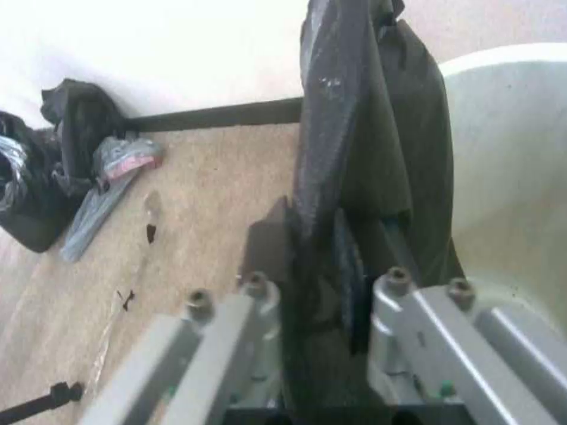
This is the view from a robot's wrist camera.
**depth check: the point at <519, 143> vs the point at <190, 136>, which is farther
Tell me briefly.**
Farther: the point at <190, 136>

